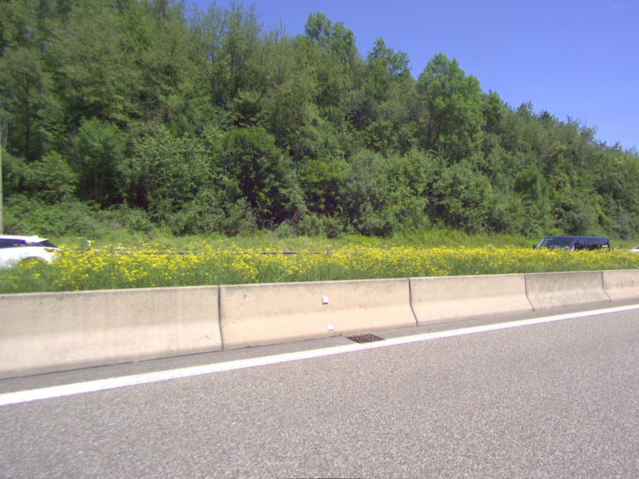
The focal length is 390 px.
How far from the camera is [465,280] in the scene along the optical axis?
801cm

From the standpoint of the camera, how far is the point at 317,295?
621cm

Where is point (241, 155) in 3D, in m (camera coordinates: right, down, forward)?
(-6.61, -6.86, 33.50)

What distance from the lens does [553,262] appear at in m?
10.1

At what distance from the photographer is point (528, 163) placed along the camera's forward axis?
58142mm

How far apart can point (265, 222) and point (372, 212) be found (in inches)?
413

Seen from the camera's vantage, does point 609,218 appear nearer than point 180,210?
No

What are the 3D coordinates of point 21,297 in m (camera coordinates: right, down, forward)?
(-3.30, 0.62, 4.44)

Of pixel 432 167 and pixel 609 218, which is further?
pixel 609 218

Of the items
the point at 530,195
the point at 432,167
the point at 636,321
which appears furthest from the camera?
the point at 530,195

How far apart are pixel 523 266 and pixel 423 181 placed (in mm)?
34972

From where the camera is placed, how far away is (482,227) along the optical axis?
53.3 m

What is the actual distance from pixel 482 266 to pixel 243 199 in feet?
90.4

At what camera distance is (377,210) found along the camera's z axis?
40.3 metres

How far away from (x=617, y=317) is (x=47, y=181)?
32987mm

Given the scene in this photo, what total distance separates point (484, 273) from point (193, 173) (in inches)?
1209

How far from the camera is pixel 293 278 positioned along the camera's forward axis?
6207 millimetres

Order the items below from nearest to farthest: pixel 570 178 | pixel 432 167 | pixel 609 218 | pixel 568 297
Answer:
pixel 568 297 < pixel 432 167 < pixel 609 218 < pixel 570 178

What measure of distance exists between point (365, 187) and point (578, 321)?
3209 cm

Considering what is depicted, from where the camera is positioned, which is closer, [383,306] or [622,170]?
[383,306]

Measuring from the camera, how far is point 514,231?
47641mm

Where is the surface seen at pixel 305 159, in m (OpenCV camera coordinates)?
(-1.53, -8.28, 42.72)

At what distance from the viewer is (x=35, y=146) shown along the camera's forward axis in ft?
101
